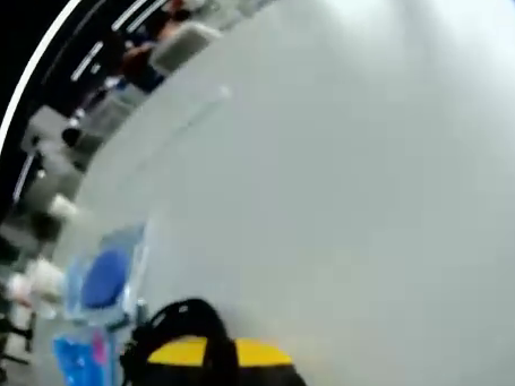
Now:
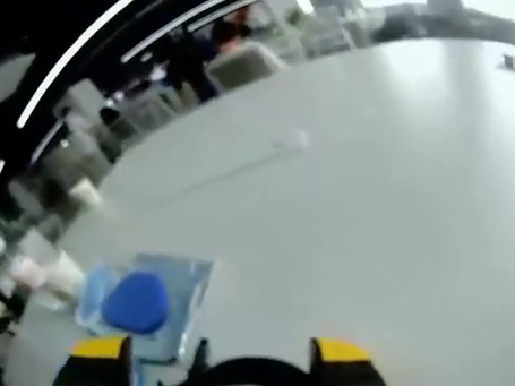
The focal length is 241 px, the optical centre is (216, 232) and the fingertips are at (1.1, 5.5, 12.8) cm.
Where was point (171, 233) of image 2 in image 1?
[126, 212]
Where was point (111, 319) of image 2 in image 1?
[88, 302]
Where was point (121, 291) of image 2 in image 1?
[93, 275]
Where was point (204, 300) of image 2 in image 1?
[144, 256]
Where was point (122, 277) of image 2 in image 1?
[93, 263]
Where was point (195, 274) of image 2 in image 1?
[139, 237]
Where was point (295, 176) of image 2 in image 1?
[220, 124]
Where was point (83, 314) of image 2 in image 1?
[68, 308]
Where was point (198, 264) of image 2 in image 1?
[139, 227]
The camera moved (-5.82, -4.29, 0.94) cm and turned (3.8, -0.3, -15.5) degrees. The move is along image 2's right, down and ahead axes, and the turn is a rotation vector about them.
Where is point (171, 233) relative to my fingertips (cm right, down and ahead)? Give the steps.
Same point in image 1: (126, 212)
Lens distortion: too large to triangulate
Estimated depth: about 32.9 cm
Right of the camera = (x - centre x) * depth / focal length = (171 - 216) * 32.9 / 241 = -6.1 cm
Down from the camera = (y - centre y) * depth / focal length = (233 - 232) * 32.9 / 241 = 0.1 cm
From the fingertips = (right, down, depth) - fingertips = (-6.1, 0.1, 32.9) - (1.1, 5.5, 12.8) = (-7.2, -5.4, 20.1) cm
Is that point where the fingertips would close? no
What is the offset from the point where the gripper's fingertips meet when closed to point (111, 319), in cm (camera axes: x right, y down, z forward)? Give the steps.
Same point in image 1: (88, 302)
Lens distortion: too large to triangulate
Estimated depth: about 25.2 cm
Right of the camera: about -12.4 cm
Down from the camera: about 10.4 cm
From the fingertips = (right, down, depth) - fingertips = (-12.4, 10.4, 25.2) - (1.1, 5.5, 12.8) = (-13.5, 4.9, 12.4) cm
Is that point where the fingertips would close? no
